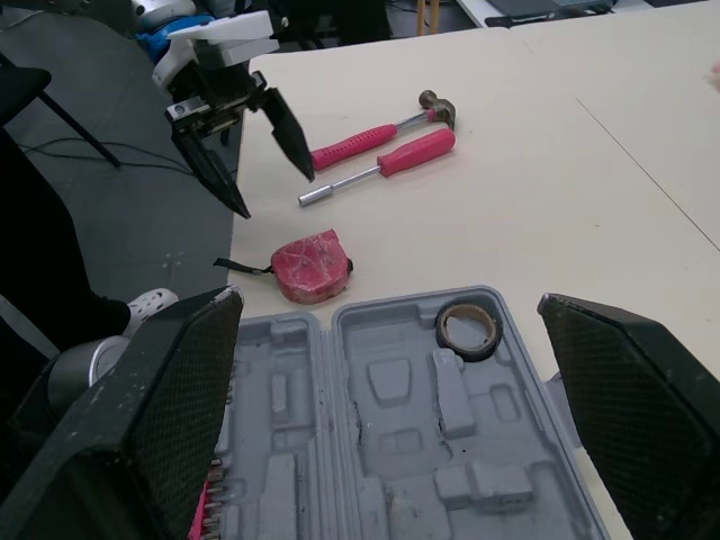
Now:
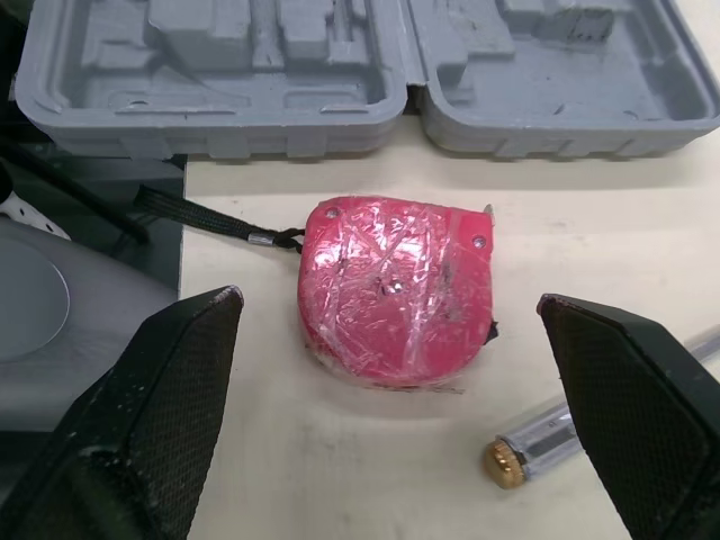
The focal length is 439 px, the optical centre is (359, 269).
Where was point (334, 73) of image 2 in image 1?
out of view
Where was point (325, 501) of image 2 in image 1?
out of view
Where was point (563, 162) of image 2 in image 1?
out of view
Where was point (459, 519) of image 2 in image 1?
out of view
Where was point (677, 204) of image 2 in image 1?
out of view
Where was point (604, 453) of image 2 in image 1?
on the gripper
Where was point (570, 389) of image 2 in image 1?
on the gripper
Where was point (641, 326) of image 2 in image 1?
on the gripper
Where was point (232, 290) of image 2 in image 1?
on the gripper
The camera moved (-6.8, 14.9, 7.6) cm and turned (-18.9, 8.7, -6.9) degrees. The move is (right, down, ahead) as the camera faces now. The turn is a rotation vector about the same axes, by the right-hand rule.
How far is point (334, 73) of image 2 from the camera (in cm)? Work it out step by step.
Match in image 1: out of view, so can't triangulate
Depth ~ 15.5 cm
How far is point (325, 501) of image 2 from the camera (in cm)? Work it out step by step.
Match in image 1: out of view, so can't triangulate
Depth ~ 11.3 cm
